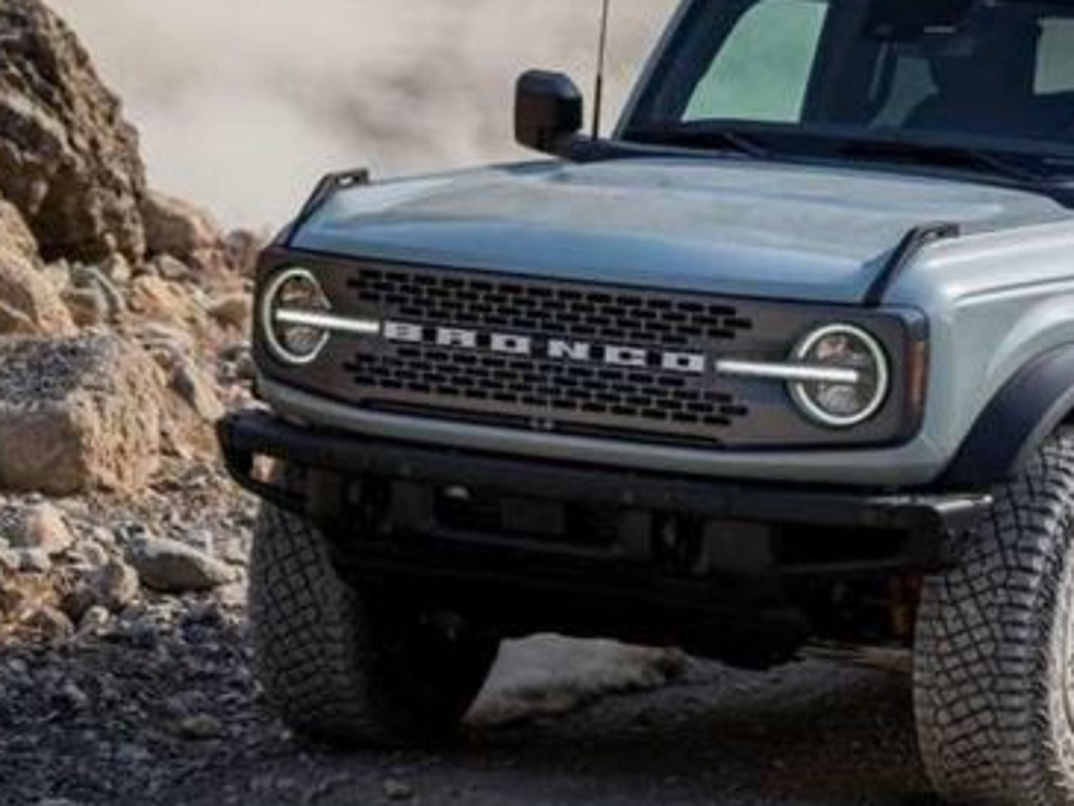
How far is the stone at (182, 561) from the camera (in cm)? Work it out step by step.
Opposite edges: (128, 555), (238, 578)
True size ~ 30.8 cm
Size in the image = sqrt((238 - 128)**2 + (578 - 555)**2) = 112 px
Focal length ~ 4180 px
Depth = focal length * true size / size in the image = 4180 * 30.8 / 112 = 1149.5 cm
